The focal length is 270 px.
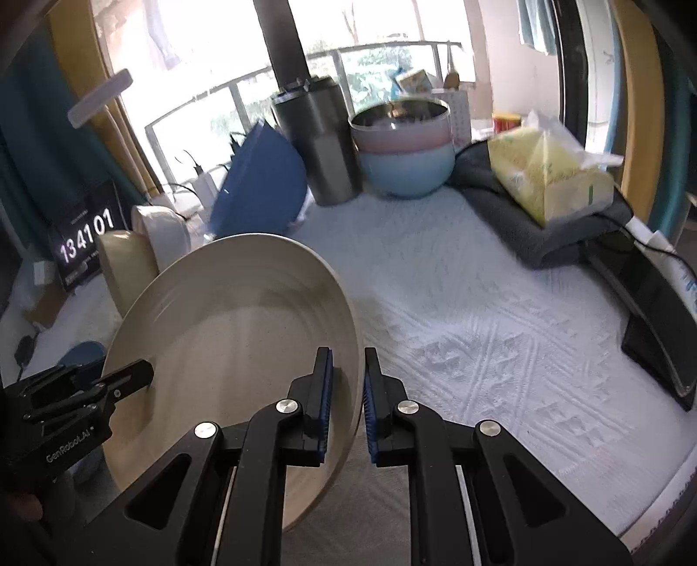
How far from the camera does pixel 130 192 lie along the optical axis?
0.41m

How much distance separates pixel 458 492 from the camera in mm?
42

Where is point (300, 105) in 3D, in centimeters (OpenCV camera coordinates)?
(-4.7, -18.9, 23.5)

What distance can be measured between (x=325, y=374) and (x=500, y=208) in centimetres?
22.1

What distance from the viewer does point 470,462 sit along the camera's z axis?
60 mm

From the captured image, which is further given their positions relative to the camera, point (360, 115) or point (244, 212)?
point (360, 115)

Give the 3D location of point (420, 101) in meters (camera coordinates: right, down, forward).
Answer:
(0.088, -0.215, 0.253)

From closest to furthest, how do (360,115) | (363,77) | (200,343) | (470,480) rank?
(470,480)
(200,343)
(360,115)
(363,77)

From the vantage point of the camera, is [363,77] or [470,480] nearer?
[470,480]

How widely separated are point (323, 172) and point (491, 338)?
0.25 m

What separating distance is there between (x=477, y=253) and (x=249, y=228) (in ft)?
0.67

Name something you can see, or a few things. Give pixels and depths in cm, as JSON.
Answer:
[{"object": "grey towel", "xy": [523, 227], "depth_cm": 18.9}, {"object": "wide beige plate", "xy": [227, 327], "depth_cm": 16.5}, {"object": "white-clothed table", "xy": [479, 327], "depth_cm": 16.4}, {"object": "steel tumbler", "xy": [318, 144], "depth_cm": 26.9}, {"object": "tissue pack", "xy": [549, 179], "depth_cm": 15.5}]

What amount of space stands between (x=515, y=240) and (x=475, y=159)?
0.423 feet

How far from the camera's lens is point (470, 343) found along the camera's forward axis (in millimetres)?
158

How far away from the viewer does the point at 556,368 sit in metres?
0.13

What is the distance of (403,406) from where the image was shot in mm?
76

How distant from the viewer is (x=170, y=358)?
16.0 centimetres

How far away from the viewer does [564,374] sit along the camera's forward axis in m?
0.12
